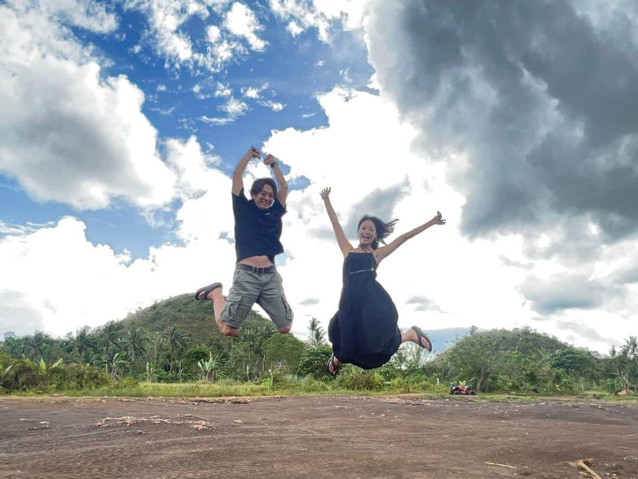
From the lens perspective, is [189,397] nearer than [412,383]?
Yes

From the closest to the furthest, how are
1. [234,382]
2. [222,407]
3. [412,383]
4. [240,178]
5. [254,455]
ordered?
[240,178] < [254,455] < [222,407] < [412,383] < [234,382]

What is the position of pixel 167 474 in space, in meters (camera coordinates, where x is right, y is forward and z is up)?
(-4.29, 13.49, -6.64)

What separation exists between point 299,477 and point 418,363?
12.3m

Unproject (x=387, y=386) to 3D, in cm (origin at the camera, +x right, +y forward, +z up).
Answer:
(765, 5347, -1646)

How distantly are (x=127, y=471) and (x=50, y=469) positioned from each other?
2050 millimetres

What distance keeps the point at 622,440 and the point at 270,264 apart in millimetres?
26975

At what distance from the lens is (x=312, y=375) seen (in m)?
40.0

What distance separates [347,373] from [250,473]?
69.8ft

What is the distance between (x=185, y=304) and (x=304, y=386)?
49.9 metres

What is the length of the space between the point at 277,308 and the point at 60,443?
18382mm

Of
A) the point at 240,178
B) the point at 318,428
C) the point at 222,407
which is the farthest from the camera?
the point at 222,407

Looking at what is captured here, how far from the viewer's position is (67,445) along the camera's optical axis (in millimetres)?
17031

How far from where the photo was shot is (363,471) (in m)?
16.0

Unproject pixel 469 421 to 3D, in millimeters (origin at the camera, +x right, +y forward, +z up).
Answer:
(9512, 30047, -11485)

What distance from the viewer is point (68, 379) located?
143 feet

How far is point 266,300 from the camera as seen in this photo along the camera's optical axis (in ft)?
10.6

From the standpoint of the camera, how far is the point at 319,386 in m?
53.8

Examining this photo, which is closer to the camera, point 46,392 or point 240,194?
point 240,194

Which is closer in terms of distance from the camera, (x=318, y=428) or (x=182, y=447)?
(x=182, y=447)

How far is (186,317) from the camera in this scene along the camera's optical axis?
1279cm

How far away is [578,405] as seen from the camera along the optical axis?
4400cm

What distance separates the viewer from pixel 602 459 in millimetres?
19188
